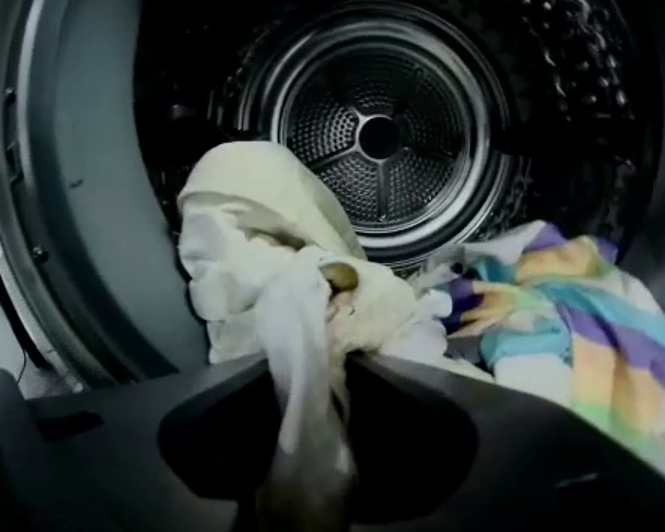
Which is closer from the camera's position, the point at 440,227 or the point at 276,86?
the point at 276,86

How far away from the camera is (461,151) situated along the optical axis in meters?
0.427

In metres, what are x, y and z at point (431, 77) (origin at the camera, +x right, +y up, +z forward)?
(0.218, 0.392, 0.369)

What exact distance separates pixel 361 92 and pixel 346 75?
47 millimetres

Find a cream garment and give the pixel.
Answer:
(255, 244)

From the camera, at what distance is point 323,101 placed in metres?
0.400

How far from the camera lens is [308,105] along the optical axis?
40.3 cm

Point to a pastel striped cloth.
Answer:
(589,319)

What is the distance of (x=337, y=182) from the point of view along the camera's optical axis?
0.464 meters

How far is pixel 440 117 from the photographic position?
0.405 m

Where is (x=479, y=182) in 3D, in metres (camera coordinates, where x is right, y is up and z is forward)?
(0.325, 0.175, 0.433)

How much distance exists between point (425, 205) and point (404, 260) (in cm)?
13.2

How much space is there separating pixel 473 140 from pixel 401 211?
0.751 feet

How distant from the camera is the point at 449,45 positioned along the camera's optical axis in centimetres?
31.2

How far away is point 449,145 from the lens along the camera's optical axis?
42.6cm

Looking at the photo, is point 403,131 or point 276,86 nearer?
point 276,86

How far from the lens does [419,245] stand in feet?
1.566

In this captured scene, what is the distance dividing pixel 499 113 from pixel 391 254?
0.390m
